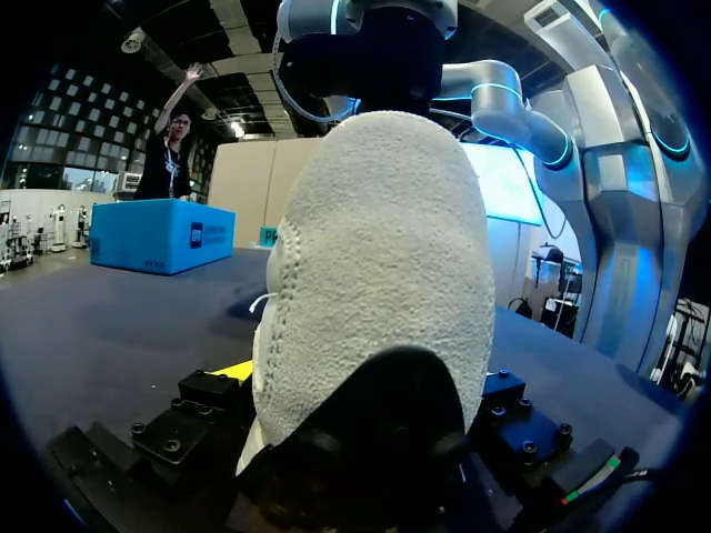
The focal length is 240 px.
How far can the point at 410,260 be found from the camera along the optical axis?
6.1 cm

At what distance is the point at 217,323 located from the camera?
8.01 inches

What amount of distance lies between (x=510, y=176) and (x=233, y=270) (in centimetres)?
197.4

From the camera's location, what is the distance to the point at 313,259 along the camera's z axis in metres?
0.063

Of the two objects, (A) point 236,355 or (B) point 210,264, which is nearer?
(A) point 236,355

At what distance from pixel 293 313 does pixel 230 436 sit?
55 mm

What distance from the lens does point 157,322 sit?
0.551 ft

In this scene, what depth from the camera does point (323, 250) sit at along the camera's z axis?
63mm

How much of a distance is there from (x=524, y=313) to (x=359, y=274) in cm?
281.8

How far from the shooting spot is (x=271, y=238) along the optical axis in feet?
5.672

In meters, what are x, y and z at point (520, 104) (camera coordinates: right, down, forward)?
(0.354, -0.354, 0.303)

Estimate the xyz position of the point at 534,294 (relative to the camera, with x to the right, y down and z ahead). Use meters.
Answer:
(2.171, 0.273, 2.190)

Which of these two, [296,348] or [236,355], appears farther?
[236,355]

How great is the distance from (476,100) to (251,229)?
94.59 inches

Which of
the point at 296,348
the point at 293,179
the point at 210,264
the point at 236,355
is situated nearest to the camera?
the point at 296,348

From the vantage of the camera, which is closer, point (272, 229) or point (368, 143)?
point (368, 143)

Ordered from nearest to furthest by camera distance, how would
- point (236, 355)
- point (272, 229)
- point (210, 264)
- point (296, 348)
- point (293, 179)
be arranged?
point (296, 348) < point (236, 355) < point (210, 264) < point (272, 229) < point (293, 179)

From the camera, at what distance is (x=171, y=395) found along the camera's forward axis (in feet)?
0.297

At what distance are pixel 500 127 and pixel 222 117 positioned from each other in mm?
6538

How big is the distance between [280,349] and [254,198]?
2588mm

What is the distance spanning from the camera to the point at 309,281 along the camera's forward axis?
0.206 feet

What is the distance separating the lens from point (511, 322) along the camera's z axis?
1.004ft

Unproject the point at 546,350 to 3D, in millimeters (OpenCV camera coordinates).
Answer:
(233, 95, 201)
